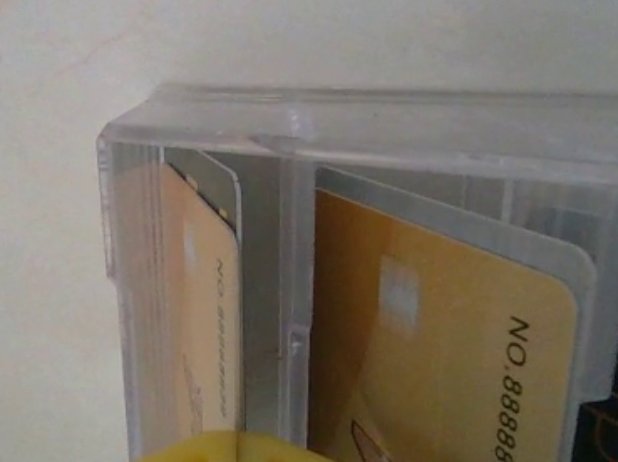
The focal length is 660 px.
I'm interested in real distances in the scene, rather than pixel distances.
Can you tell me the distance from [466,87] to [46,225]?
0.10 metres

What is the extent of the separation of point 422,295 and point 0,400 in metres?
0.14

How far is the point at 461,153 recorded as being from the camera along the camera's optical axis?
107mm

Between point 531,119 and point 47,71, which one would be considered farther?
point 47,71

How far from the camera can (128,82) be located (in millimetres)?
139

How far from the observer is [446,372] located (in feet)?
0.30

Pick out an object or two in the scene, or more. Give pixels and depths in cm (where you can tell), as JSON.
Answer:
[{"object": "credit cards", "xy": [446, 362], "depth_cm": 9.2}, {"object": "clear case", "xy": [369, 129]}]

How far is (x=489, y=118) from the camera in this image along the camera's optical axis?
11.7 cm

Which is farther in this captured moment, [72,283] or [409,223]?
[72,283]

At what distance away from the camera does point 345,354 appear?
0.365 feet

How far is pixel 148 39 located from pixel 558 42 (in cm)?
7.8

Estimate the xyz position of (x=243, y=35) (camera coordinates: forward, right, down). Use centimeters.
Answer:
(12.8, -1.3, -3.8)

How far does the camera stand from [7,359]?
0.560ft

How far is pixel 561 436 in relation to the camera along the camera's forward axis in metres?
0.08

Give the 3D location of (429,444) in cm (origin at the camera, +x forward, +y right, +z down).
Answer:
(9.7, 1.7, 3.1)

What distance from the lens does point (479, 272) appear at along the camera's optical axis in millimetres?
86

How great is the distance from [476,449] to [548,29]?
0.07 metres
